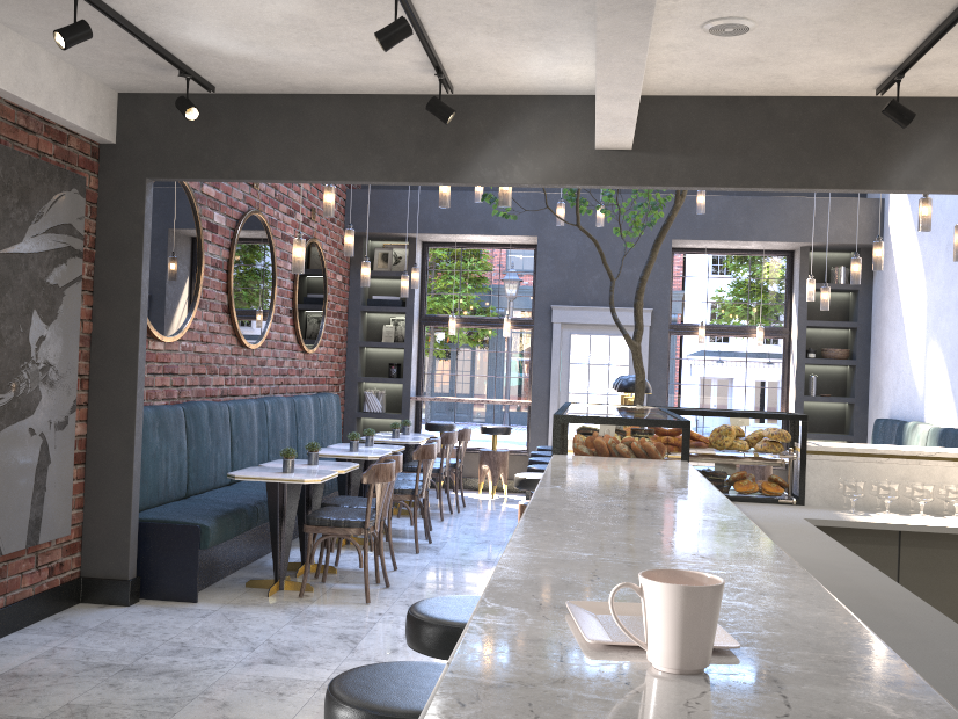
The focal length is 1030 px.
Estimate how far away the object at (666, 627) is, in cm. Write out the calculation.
Edges: (568, 609), (720, 609)
Actual size ~ 17.7 cm
Size in pixels = 720 - 568 = 152 px
Depth = focal length * actual size / size in pixels = 1030 * 17.7 / 152 = 119.9 cm
